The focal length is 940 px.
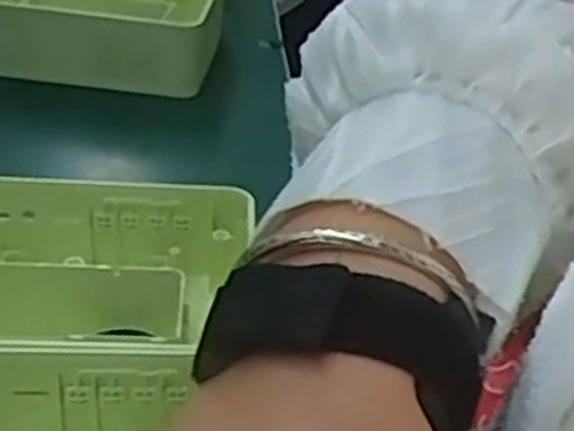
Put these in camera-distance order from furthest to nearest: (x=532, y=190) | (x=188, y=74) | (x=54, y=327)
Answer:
(x=188, y=74) > (x=54, y=327) > (x=532, y=190)

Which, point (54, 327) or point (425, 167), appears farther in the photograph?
point (54, 327)

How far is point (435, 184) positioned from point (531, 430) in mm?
64

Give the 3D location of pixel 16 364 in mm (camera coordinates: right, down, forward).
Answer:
(-89, 49, 313)

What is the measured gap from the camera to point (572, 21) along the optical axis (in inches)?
10.85

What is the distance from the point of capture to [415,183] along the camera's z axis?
23.4 centimetres

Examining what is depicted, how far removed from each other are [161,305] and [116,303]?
0.017 m

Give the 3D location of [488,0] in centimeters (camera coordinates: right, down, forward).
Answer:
(6.1, -6.5, 27.9)

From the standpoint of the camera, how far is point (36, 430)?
0.329 meters

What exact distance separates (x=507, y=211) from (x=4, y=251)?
23.9cm

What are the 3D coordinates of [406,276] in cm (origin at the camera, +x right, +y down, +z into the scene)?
(2.9, 1.4, 22.3)

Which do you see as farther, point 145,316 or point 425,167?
point 145,316

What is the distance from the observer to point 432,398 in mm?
208

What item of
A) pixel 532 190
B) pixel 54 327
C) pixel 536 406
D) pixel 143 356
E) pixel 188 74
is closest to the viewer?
pixel 536 406

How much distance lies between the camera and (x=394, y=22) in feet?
0.872

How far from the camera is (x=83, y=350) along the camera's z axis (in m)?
0.313

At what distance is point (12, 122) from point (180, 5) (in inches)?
5.33

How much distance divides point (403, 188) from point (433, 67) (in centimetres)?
4.8

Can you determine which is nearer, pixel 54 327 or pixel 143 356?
pixel 143 356

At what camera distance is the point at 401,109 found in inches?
10.37

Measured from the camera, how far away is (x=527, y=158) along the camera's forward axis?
0.844 feet

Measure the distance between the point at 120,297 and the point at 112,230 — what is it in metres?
0.045

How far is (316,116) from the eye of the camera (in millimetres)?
298
